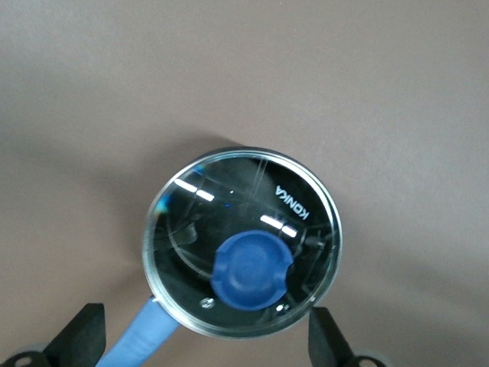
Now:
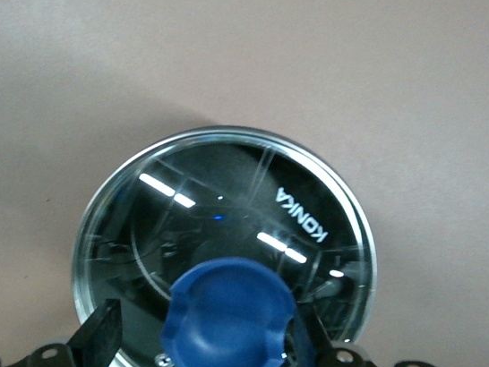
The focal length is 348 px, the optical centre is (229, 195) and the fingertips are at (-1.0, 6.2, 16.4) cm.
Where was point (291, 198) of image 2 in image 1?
[285, 192]
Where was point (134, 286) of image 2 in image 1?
[168, 255]
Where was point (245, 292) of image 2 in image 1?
[261, 250]
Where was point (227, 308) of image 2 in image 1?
[250, 260]
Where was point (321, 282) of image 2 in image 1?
[306, 246]
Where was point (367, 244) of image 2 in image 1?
[335, 219]
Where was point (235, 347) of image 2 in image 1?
[256, 284]
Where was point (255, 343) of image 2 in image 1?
[268, 281]
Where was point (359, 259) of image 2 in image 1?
[330, 229]
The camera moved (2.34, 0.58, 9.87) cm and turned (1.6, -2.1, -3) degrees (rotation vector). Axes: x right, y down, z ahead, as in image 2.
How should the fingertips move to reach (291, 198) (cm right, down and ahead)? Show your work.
Same point in image 1: (285, 192)
Lens distortion: small
Corrected for the turn = (285, 192) rotated by (-1.6, 2.1, 3) degrees = (298, 205)
Shift in x = 298 − 291 = 7 px, too small to triangulate
Depth ≈ 19.4 cm
Right of the camera = (x − centre x) × depth / focal length = (291 − 229) × 19.4 / 348 = 3.5 cm
Down from the camera = (y − centre y) × depth / focal length = (198 − 195) × 19.4 / 348 = 0.2 cm
Offset = (right, down, depth) − fingertips = (3.5, 0.2, 19.4) − (-1.0, 6.2, 16.4) = (4.5, -6.0, 3.0) cm
If I closed now, would that point be between the fingertips? no
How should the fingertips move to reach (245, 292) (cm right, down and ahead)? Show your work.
Same point in image 1: (261, 250)
Lens distortion: small
Corrected for the turn = (261, 250) rotated by (-1.6, 2.1, 3) degrees = (271, 262)
Shift in y = 262 − 292 = -30 px
Pixels from centre = 262 − 195 = 67 px
Depth = (focal length × move down − pixels from centre × move ahead) / shift = (348 × 0.58 − 67 × 9.87) / (-30) = (201.84 − 661.29) / (-30) = -459.45 / (-30) = 15.3 cm
Right of the camera = (x − centre x) × depth / focal length = (245 − 229) × 15.3 / 348 = 0.7 cm
Down from the camera = (y − centre y) × depth / focal length = (292 − 195) × 15.3 / 348 = 4.3 cm
Offset = (right, down, depth) − fingertips = (0.7, 4.3, 15.3) − (-1.0, 6.2, 16.4) = (1.7, -1.9, -1.1) cm
If I closed now, would that point be between the fingertips? no
